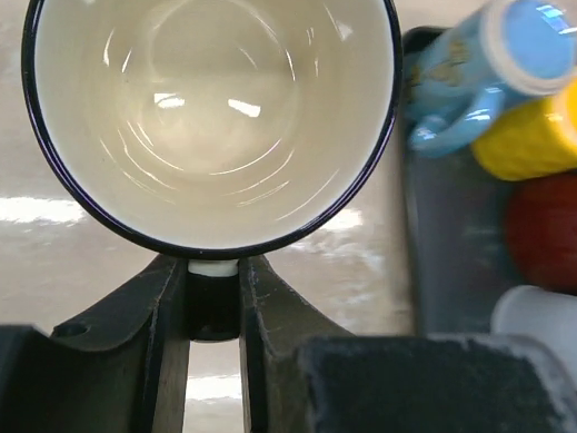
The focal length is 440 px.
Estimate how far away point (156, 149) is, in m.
0.135
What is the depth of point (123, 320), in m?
0.080
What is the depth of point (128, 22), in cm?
12.5
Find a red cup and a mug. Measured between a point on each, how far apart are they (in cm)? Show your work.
Red cup: at (548, 209), depth: about 37.6 cm
Mug: at (212, 49), depth: about 13.6 cm
Gap across the image: about 28.8 cm
Depth gap = 37.6 - 13.6 = 24.0 cm
Straight-line distance = sqrt(gap across the image^2 + depth gap^2) = sqrt(28.8^2 + 24.0^2) = 37.5 cm
